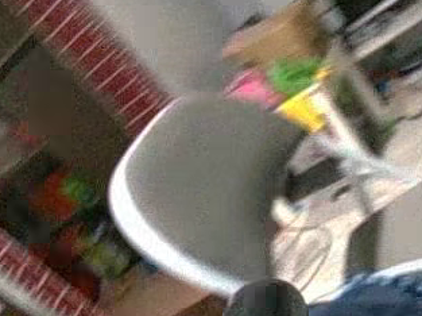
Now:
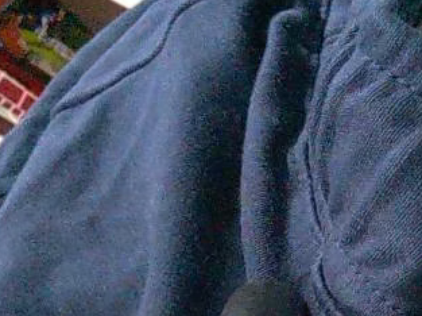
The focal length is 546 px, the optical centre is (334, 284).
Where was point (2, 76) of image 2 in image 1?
[66, 289]
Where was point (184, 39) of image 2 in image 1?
out of view
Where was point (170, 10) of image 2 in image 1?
out of view
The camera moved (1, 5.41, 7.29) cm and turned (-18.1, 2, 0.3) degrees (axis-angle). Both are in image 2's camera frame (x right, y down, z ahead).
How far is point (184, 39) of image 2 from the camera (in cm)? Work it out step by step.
Same point in image 1: out of view, so can't triangulate
Estimated depth ~ 14.9 cm
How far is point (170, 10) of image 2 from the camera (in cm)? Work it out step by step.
Same point in image 1: out of view, so can't triangulate
Estimated depth ~ 16.7 cm
